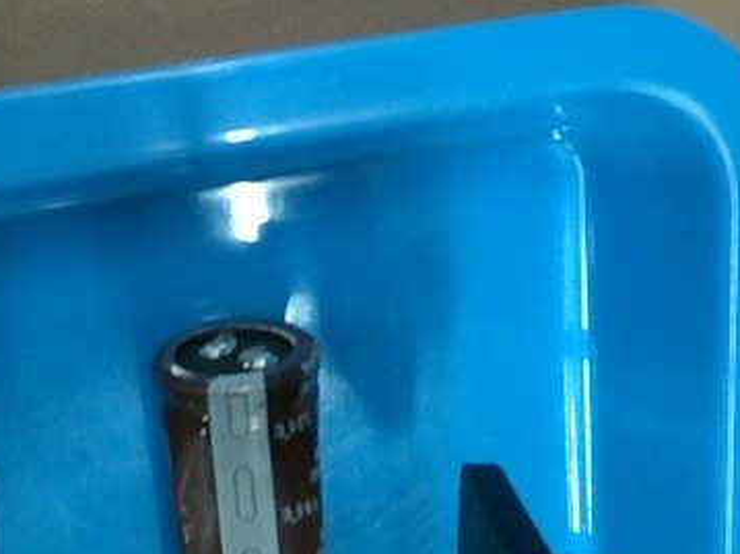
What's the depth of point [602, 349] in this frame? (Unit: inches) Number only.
7.1
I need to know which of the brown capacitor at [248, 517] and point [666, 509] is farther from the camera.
point [666, 509]
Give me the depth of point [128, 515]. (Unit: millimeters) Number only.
162
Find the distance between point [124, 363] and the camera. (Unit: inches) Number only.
6.0
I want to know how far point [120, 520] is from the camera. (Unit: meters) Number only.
0.162
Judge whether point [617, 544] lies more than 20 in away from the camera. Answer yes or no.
no
